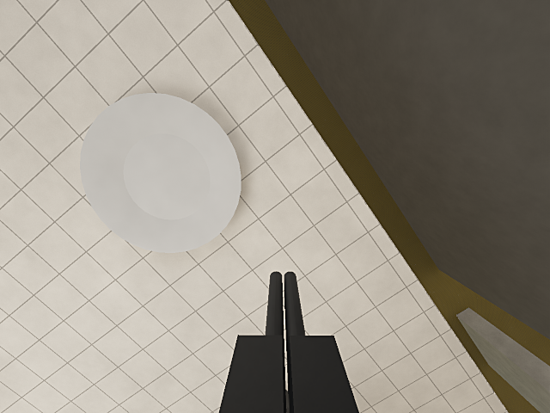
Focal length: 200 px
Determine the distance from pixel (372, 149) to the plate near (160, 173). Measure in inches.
35.4 inches
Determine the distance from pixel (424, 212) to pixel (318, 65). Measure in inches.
29.9 inches
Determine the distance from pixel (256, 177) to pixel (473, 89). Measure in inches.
18.6 inches
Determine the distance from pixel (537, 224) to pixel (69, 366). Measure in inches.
37.1 inches
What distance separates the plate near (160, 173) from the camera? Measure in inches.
9.7 inches
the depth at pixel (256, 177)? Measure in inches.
10.0 inches
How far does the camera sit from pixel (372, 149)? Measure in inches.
35.7 inches
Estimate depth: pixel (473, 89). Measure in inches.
15.6 inches
